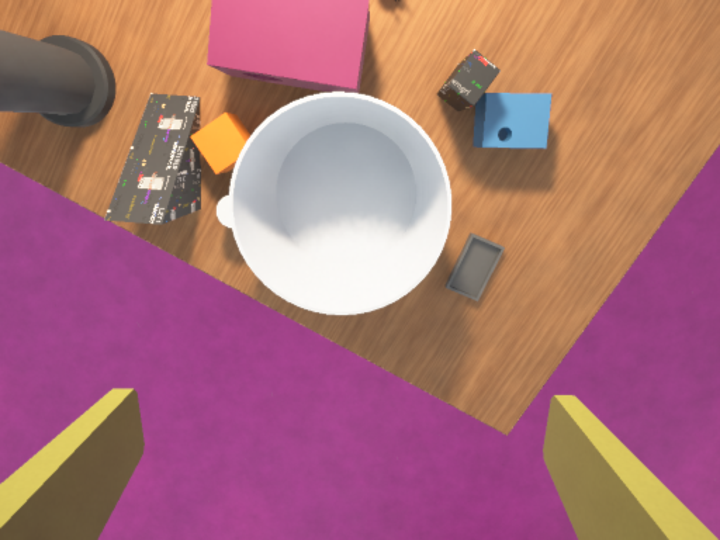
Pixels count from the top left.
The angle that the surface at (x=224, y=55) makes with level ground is 0 deg.
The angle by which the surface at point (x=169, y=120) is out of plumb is 47 deg.
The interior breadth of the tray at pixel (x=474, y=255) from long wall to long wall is 3 cm.
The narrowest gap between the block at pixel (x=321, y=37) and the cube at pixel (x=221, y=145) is 4 cm.
